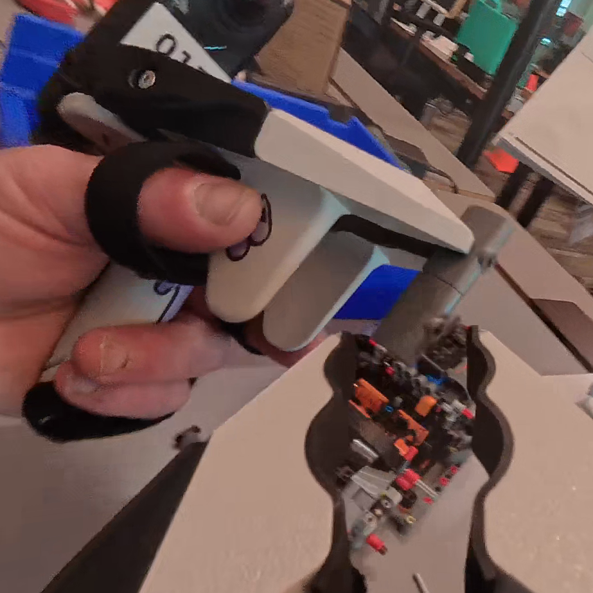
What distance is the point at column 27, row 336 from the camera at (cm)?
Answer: approximately 19.9 centimeters
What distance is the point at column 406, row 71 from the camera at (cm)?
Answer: approximately 264.2 centimeters
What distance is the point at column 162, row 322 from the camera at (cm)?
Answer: approximately 20.0 centimeters
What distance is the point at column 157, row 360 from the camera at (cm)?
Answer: approximately 18.6 centimeters
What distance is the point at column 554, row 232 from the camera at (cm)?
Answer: approximately 351.6 centimeters
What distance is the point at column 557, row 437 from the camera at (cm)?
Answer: approximately 8.3 centimeters
